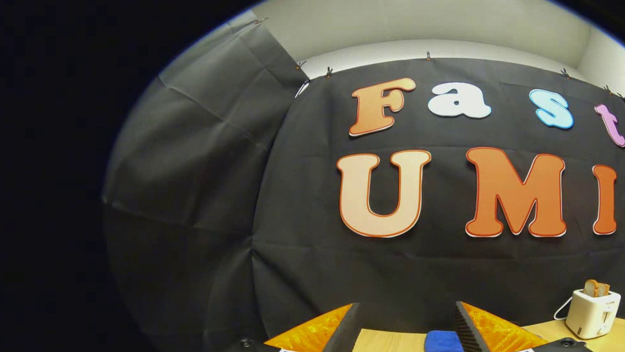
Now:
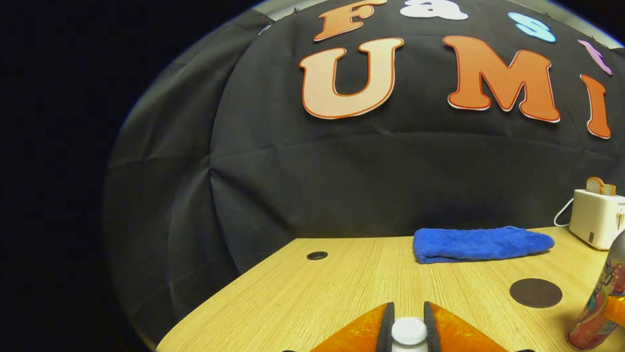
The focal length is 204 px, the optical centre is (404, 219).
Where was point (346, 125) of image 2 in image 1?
[377, 243]
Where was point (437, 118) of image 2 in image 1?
[456, 244]
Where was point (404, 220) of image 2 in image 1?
[420, 322]
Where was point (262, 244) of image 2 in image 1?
[293, 322]
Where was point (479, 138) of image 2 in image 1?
[490, 259]
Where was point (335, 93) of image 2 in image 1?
[369, 210]
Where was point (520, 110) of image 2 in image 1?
[529, 231]
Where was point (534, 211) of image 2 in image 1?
[537, 310]
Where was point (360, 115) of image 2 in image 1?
[390, 237]
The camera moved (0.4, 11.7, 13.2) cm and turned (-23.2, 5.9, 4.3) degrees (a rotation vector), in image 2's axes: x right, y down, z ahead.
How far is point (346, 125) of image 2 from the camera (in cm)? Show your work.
In image 1: (377, 243)
Lens distortion: too large to triangulate
Depth by eye ≈ 48.3 cm
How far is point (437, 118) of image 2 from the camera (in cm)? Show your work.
In image 1: (456, 244)
Lens distortion: too large to triangulate
Depth by eye ≈ 46.5 cm
